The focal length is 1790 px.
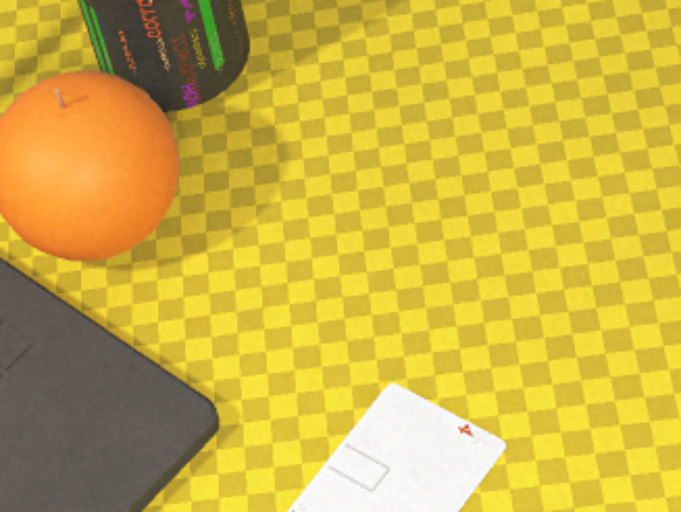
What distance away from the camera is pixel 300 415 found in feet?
2.305

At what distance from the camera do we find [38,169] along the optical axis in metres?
0.709

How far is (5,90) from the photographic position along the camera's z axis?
2.722ft

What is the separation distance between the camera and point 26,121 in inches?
28.23

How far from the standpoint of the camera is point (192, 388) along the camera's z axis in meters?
0.704
